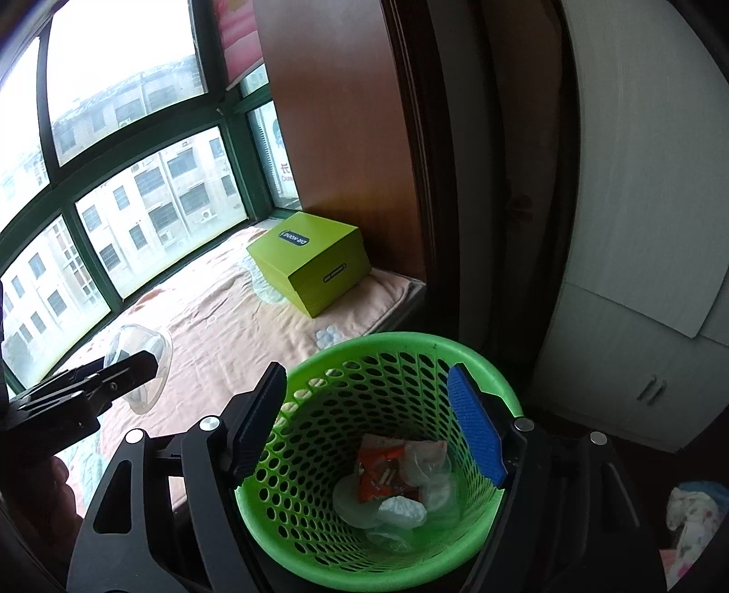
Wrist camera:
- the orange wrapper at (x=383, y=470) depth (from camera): 0.321 metres.
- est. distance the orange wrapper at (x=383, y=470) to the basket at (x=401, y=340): 0.183 metres.
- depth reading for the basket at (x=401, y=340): 0.312 metres.
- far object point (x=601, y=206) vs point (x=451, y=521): Point (x=601, y=206).
